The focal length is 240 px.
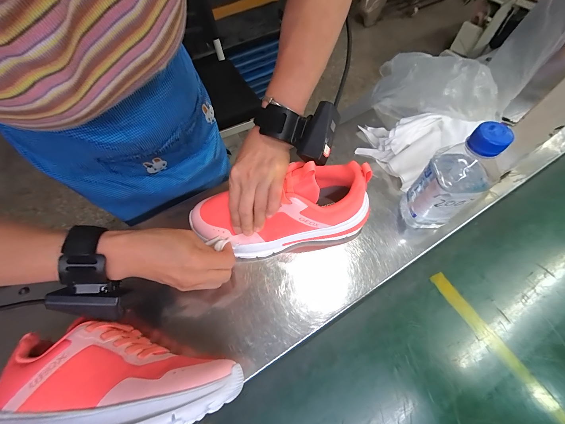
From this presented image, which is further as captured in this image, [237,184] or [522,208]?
[522,208]

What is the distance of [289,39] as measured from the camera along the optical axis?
0.870 feet

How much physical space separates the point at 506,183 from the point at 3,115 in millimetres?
618

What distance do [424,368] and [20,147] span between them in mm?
642

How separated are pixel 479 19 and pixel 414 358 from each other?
1.907 meters

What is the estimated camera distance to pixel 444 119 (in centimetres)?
39.4

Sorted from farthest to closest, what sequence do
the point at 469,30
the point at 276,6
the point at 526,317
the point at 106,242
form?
the point at 469,30
the point at 276,6
the point at 526,317
the point at 106,242

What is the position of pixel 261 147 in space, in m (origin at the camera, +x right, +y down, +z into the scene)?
(-0.025, -0.077, 0.294)

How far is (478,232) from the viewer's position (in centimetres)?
38.5

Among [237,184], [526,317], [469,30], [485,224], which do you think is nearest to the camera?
[237,184]

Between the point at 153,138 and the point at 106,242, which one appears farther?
the point at 153,138

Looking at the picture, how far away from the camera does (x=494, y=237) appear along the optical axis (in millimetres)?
378

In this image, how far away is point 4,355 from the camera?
0.309 meters

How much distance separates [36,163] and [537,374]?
76.7cm

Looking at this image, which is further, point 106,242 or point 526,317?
point 526,317

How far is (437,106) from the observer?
0.400m

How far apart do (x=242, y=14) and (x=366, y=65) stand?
3.260 ft

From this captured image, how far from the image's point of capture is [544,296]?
338 mm

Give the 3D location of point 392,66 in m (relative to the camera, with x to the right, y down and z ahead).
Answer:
(0.262, -0.347, 0.581)

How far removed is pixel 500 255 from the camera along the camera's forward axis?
368 millimetres

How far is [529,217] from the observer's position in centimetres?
39.4

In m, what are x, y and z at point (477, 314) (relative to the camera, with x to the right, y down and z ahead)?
(0.265, 0.140, 0.331)

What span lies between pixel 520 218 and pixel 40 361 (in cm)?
64.6
